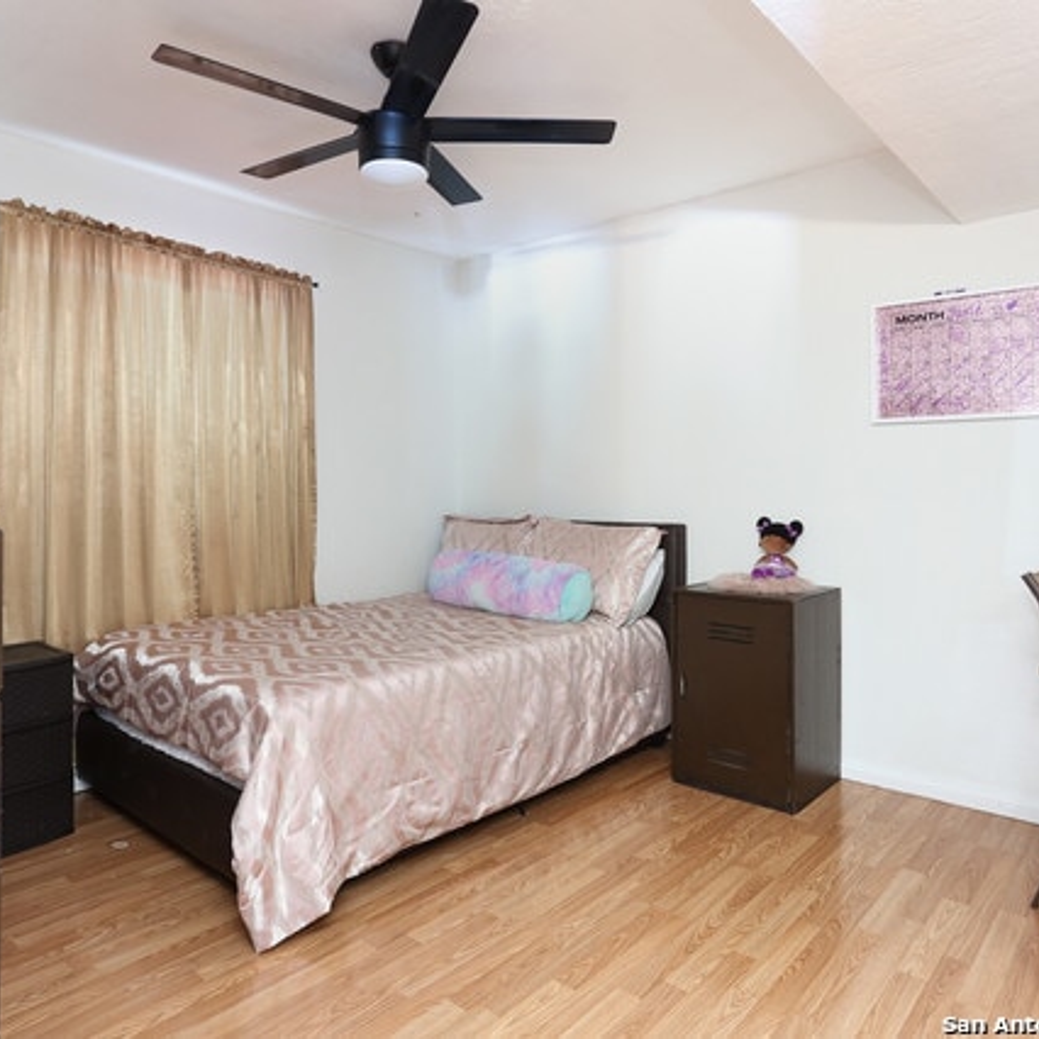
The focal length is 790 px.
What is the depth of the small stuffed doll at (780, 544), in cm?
325.8
